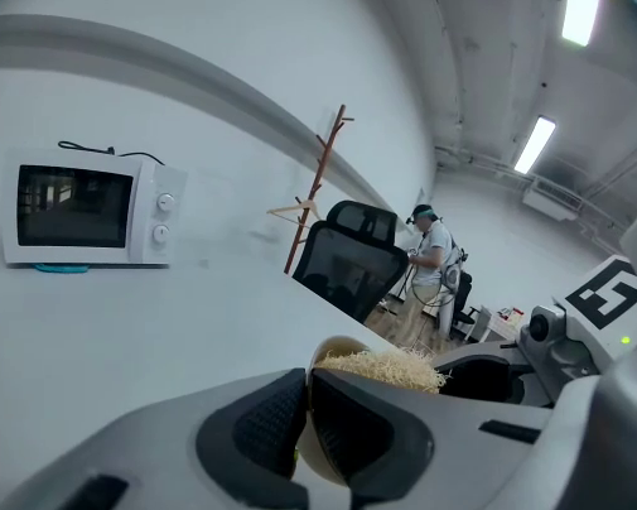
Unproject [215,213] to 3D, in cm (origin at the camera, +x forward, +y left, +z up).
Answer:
(92.5, 54.2, 22.7)

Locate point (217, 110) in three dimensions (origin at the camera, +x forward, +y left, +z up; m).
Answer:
(0.740, 0.466, 0.708)

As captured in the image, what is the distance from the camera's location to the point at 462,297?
299.4 cm

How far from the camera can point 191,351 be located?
0.23 m

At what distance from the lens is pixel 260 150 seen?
99.6 cm

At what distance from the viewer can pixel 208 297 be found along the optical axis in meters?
0.38

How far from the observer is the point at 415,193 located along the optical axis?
9.636 ft

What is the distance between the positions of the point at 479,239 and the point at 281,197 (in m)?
3.78

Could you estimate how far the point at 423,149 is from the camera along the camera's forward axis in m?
2.57

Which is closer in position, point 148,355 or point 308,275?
point 148,355

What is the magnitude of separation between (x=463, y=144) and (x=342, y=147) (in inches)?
106.18

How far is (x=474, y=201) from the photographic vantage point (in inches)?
124.56

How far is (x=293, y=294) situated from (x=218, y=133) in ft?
2.82

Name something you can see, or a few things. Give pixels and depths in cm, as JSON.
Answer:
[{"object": "scrubber", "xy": [384, 369], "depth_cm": 9.3}]

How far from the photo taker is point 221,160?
0.85 m

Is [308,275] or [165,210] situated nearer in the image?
[165,210]

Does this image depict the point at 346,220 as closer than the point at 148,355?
No

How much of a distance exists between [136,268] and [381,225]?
2.918 feet
